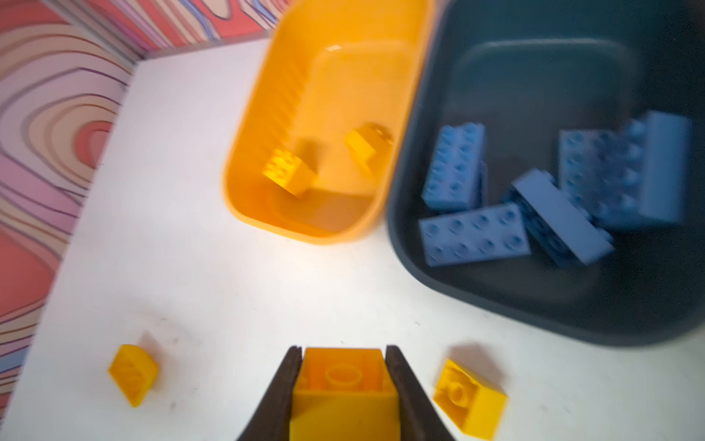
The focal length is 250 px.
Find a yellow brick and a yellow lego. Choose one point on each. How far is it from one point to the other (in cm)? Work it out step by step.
Yellow brick: pixel (287, 170), depth ≈ 24.7 cm
Yellow lego: pixel (346, 397), depth ≈ 6.4 cm
Gap across the image ≈ 10.4 cm
Depth gap = 24.7 − 6.4 = 18.3 cm
Straight-line distance = √(gap across the image² + depth gap²) = √(10.4² + 18.3²) = 21.0 cm
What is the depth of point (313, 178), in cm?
27.0
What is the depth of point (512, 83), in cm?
22.8
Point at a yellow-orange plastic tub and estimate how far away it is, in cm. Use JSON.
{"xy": [343, 63], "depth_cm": 30.2}
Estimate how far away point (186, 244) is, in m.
0.328
